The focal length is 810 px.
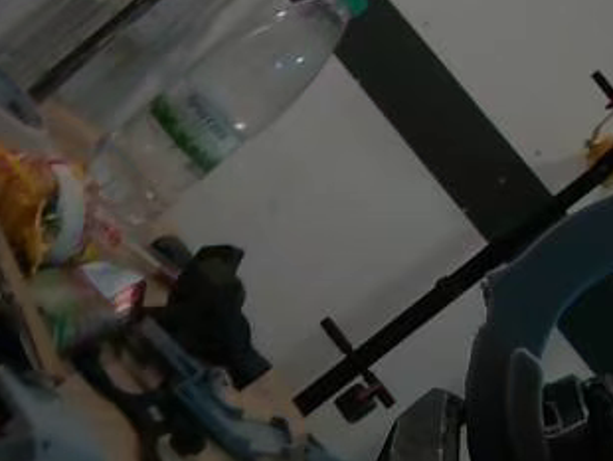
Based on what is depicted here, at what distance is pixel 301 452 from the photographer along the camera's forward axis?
59.8cm

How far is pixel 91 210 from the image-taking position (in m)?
0.61

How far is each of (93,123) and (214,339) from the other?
0.27 meters

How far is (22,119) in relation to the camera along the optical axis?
585 mm

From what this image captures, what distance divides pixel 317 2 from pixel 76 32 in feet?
0.64

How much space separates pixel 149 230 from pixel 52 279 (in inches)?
8.44

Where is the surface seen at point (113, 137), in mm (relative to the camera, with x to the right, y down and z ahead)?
(-159, -77, 716)

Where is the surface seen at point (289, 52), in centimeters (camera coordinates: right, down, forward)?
(-1.2, -15.2, 70.7)

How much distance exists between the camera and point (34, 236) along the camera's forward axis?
0.47 metres

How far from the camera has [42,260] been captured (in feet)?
1.59

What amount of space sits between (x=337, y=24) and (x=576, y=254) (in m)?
0.64

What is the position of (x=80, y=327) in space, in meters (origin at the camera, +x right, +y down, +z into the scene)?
(-0.125, 0.055, 0.474)

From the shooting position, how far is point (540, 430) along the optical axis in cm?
9.5

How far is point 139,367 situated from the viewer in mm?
532

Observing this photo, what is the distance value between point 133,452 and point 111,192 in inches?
11.41

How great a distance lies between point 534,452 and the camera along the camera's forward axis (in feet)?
0.31

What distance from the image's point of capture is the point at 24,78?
67.0 centimetres
